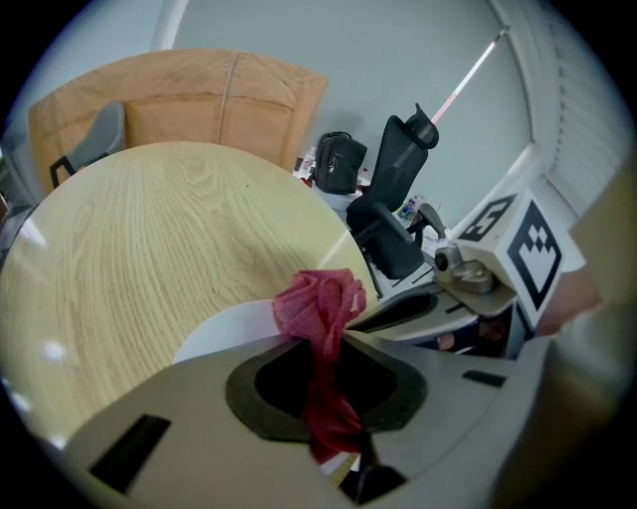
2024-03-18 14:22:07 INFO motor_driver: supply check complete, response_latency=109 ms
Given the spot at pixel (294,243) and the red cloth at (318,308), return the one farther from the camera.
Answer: The spot at pixel (294,243).
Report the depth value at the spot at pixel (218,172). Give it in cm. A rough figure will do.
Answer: 22 cm.
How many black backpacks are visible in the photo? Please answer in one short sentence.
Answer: There is one black backpack visible.
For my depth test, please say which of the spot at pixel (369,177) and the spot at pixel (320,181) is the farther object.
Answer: The spot at pixel (369,177).
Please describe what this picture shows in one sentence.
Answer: The picture shows a gripper holding a crumpled red cloth beside a light wooden table, with office chairs, a black backpack and a large brown panel in the background.
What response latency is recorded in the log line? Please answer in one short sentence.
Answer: The recorded response latency is 109 ms.
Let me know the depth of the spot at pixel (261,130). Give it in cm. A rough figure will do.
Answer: 56 cm.
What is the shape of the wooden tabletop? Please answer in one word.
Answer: Round
